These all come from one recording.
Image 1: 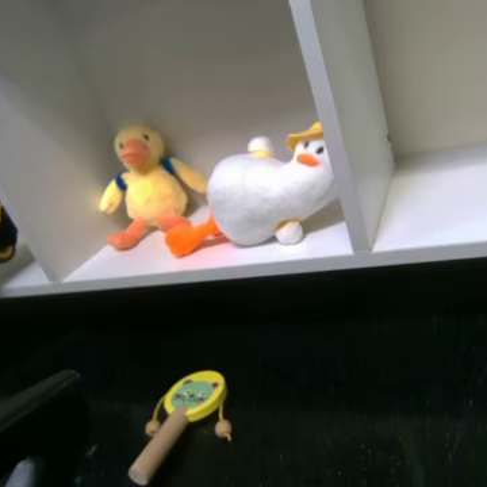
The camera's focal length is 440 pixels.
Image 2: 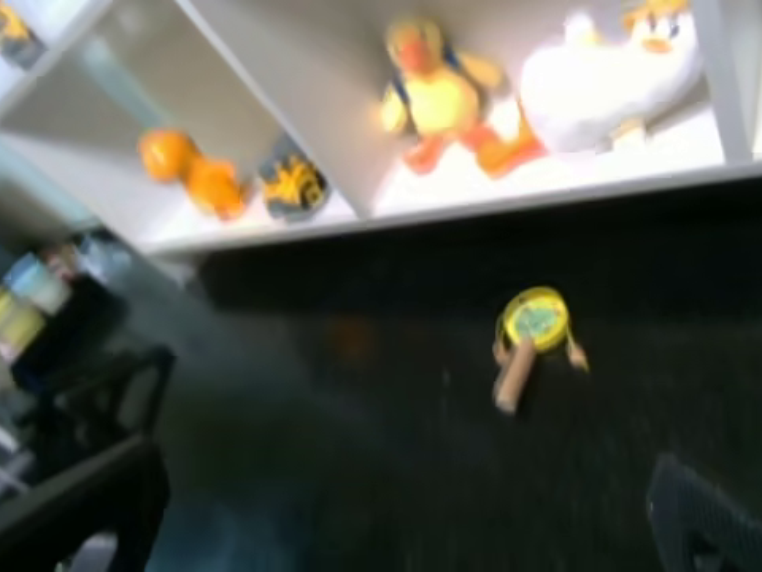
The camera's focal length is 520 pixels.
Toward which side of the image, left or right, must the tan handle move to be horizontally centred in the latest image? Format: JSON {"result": "left"}
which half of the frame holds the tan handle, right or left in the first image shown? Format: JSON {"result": "left"}
